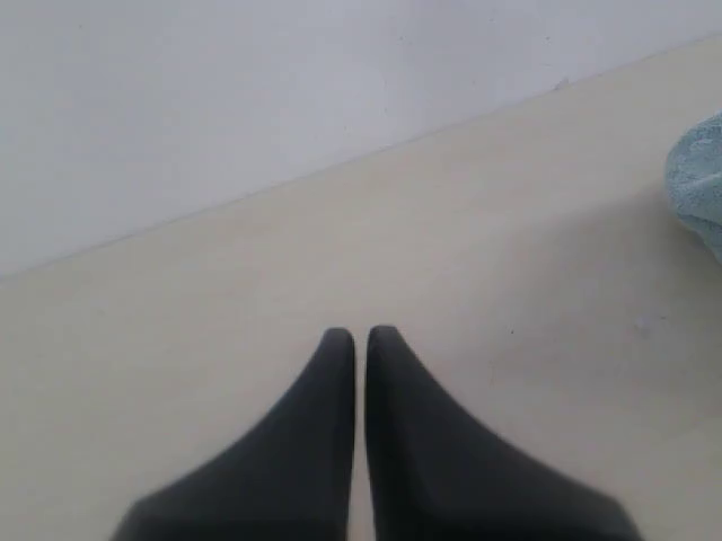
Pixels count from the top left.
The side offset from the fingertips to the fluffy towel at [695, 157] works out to 23.4 cm to the right.
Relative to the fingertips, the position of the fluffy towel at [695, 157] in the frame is higher.
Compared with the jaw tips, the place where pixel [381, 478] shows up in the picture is lower.
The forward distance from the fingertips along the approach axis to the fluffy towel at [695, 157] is 28.9 cm.
